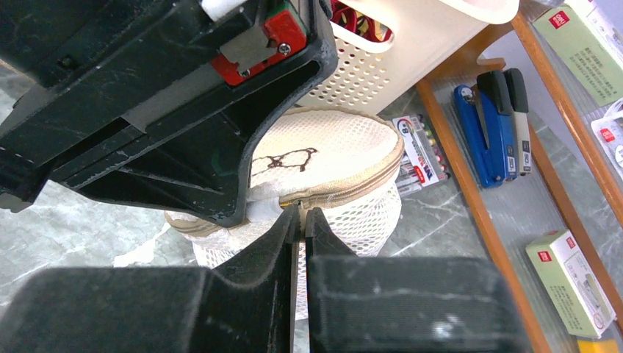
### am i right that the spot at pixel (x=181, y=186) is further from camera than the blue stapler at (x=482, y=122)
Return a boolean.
false

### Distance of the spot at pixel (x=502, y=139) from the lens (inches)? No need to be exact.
16 in

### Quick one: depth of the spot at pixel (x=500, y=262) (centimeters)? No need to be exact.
38 cm

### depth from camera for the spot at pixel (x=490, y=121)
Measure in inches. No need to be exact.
16 in

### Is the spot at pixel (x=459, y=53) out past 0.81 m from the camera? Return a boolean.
false

